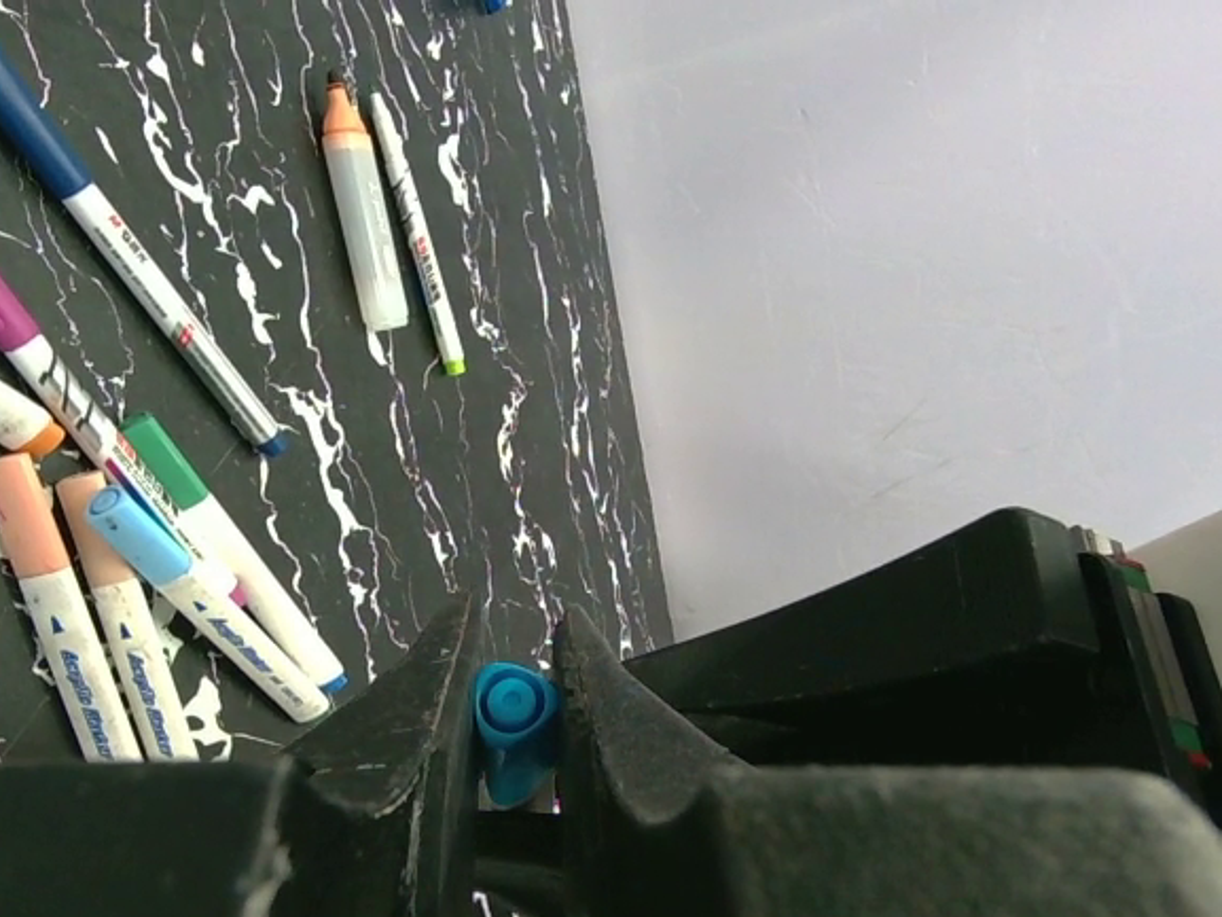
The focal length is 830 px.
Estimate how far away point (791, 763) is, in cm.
14.1
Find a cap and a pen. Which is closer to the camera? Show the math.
Cap: pixel (20, 502), depth ≈ 20.1 cm
Pen: pixel (397, 164), depth ≈ 37.1 cm
Depths: 20.1 < 37.1
Answer: cap
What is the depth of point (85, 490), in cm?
21.5
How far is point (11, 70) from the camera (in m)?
0.20
